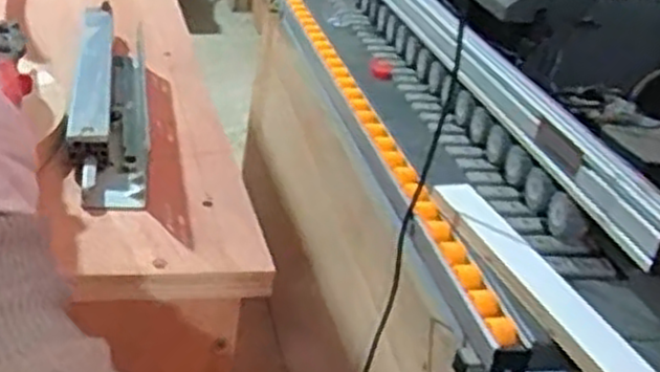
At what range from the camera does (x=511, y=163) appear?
106.2 cm

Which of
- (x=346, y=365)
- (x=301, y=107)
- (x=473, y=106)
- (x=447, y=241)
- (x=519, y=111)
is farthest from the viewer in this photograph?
(x=301, y=107)

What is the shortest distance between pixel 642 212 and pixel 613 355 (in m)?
0.14

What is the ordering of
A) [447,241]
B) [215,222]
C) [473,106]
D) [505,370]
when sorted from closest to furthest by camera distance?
[215,222] → [505,370] → [447,241] → [473,106]

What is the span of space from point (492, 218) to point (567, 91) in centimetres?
24.9

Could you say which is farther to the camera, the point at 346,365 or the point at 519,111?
the point at 346,365

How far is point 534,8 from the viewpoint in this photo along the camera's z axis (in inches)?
46.99

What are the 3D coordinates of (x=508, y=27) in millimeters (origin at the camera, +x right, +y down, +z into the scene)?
(264, -236, 1197)

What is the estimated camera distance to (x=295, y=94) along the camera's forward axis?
6.040ft

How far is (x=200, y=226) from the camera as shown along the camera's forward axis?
515mm

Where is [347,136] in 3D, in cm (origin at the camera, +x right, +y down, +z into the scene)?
(3.0, -8.7, 139.3)

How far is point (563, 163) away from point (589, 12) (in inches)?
16.88

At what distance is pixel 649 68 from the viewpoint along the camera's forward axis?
130.3 centimetres

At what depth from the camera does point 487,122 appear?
1119mm

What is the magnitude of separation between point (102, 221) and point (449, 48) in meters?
0.85

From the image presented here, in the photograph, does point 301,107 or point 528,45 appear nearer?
point 528,45

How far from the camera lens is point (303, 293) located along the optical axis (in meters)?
1.67

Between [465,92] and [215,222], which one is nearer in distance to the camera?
[215,222]

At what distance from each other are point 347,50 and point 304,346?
0.62m

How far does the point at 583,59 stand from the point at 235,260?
3.340ft

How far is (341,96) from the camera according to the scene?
1343 mm

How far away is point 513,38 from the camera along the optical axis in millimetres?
1208

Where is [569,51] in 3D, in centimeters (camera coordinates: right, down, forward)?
(39.6, -22.4, 135.1)
